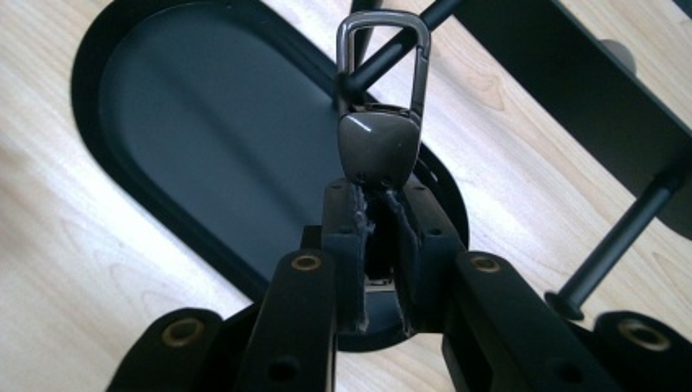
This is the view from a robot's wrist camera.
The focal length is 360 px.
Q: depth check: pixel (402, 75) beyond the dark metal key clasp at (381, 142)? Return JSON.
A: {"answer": true}
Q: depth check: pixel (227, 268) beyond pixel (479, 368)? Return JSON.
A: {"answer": true}
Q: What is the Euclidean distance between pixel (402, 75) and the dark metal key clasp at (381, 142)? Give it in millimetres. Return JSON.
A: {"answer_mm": 215}
